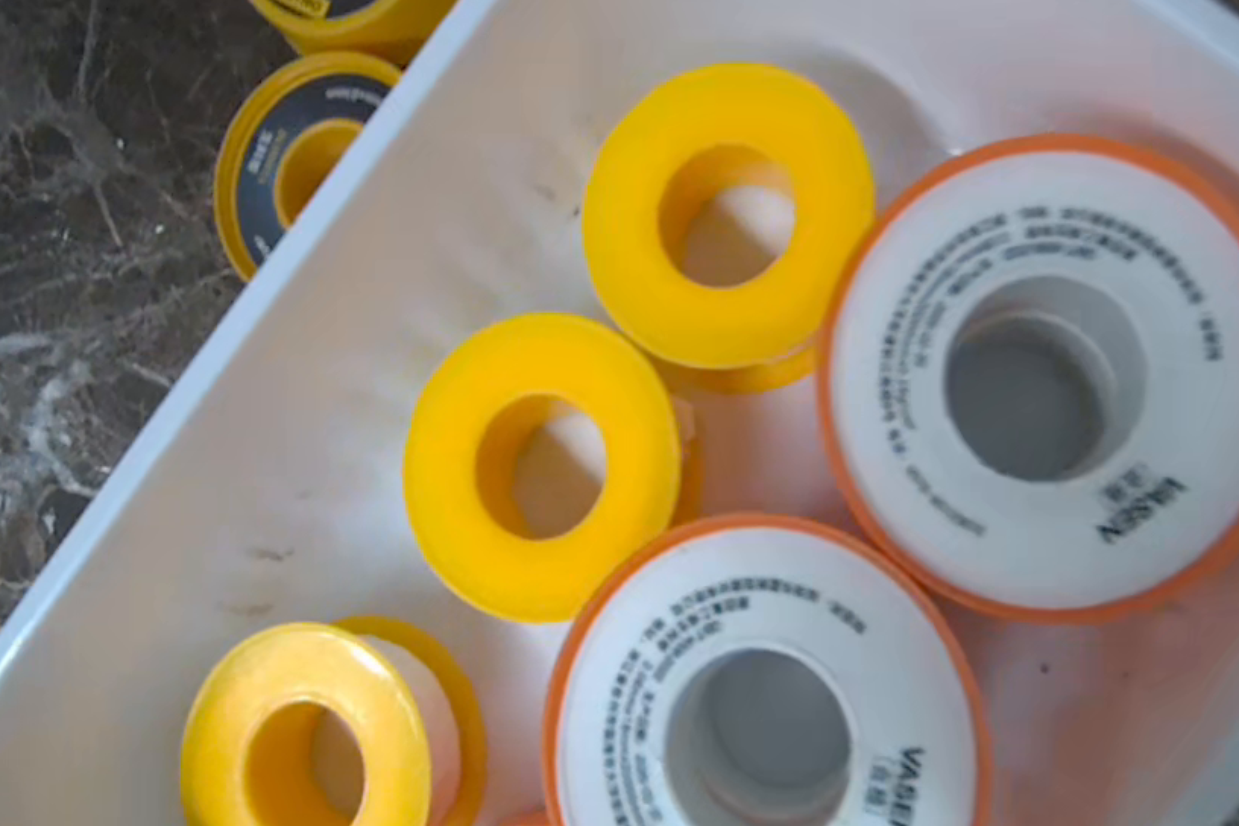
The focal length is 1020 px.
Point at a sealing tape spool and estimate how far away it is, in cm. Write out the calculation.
Position in the image: (762, 702)
Endpoints: (545, 762), (989, 762)
Span in pixels = 989 − 545 = 444 px
True span ≈ 7.1 cm
Distance from the camera = focal length × true span ÷ span in pixels = 1020 × 7.1 ÷ 444 = 16.3 cm
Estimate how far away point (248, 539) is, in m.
0.209
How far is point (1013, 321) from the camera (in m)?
0.172
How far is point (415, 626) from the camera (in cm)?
22.9
